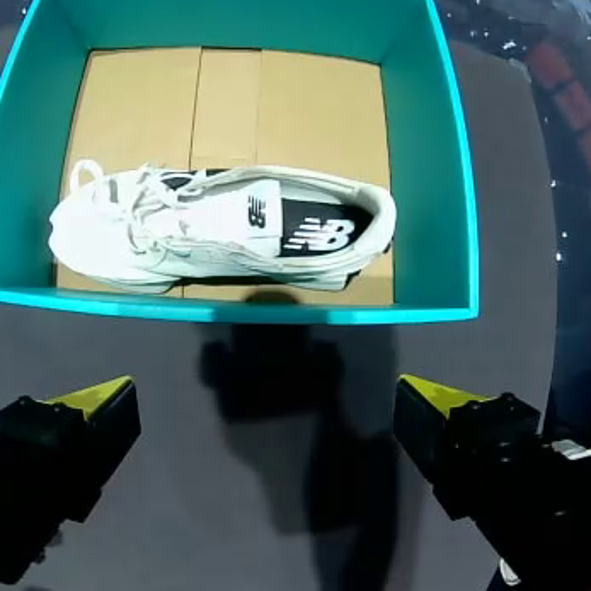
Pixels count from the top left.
Query: How wide must the gripper open to fit around the white sneaker at <147, 229>? Report lengths in cm. No need to be exact.
Result: 8 cm
Query: what's the real distance the teal shoebox at <181, 2> to the white sneaker at <147, 229>
Report lengths in cm. No need to be exact.
Result: 23 cm
Query: What is the depth value of the teal shoebox at <181, 2>? Report lengths in cm. No need to be exact.
Result: 29 cm
